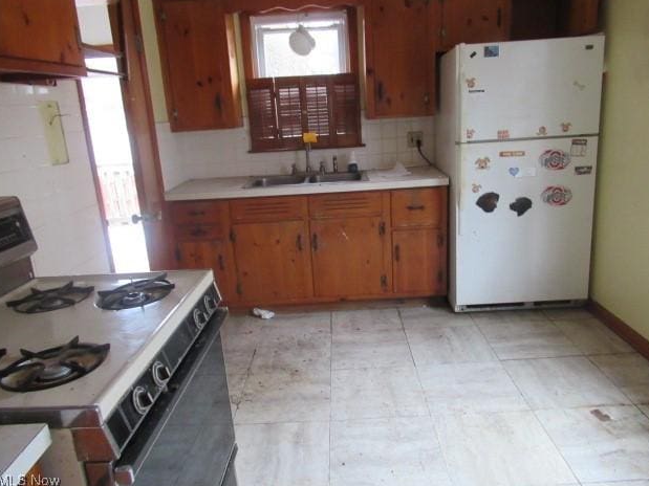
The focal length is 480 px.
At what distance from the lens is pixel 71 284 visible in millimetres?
1483

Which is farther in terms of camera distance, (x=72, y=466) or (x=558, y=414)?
(x=558, y=414)

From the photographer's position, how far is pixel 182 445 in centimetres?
114

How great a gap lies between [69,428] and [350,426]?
147 cm

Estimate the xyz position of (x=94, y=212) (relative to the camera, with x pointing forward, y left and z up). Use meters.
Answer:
(2.18, 1.04, 0.14)

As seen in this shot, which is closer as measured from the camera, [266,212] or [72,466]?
[72,466]

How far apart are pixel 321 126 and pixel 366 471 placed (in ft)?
8.02

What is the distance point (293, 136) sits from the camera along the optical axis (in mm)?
3557

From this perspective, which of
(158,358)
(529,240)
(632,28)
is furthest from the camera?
(529,240)

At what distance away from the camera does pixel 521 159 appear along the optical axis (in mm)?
2807

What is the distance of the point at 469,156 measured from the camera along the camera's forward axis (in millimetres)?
2812

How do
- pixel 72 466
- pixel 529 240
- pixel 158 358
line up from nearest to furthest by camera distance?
pixel 72 466 → pixel 158 358 → pixel 529 240

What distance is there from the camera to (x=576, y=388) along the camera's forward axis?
2252 millimetres

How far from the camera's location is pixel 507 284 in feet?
9.90

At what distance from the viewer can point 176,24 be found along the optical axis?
10.3ft

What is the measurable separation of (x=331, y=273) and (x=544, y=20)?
2.25 meters

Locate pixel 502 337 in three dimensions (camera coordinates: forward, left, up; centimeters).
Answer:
(278, -104, -55)

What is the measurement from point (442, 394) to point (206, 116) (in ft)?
7.64

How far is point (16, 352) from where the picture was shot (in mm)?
1089

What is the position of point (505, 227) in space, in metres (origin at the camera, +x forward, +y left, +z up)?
(2.92, -1.11, 0.09)

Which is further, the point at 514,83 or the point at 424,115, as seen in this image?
the point at 424,115

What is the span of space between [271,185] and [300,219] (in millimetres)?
395

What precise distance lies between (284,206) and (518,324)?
5.39 ft
